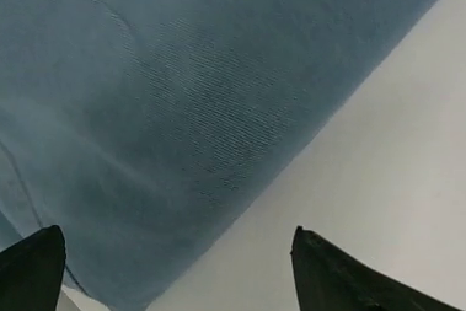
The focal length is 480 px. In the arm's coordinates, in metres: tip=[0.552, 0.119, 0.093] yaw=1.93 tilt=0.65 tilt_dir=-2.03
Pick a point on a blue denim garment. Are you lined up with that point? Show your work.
Blue denim garment: pixel (97, 60)
Spot straight below the gripper: (232, 189)
Offset right in the image ≈ -0.055 m
Offset up in the image ≈ 0.045 m
Image right, in the arm's axes = (cos(yaw), sin(yaw)) = (cos(1.93), sin(1.93)) = (-0.352, 0.936)
Image up, in the arm's axes = (-sin(yaw), cos(yaw)) = (-0.936, -0.352)
Move = offset right × image right + offset up × image up = -0.055 × (-0.352, 0.936) + 0.045 × (-0.936, -0.352) = (-0.023, -0.067) m
Target = tip + move = (0.552, 0.119) + (-0.023, -0.067) = (0.529, 0.052) m
Distance to move = √((-0.023)² + (-0.067)²) = 0.071 m
Lined up (within 0.02 m)? 0.071 ≥ 0.02, so no
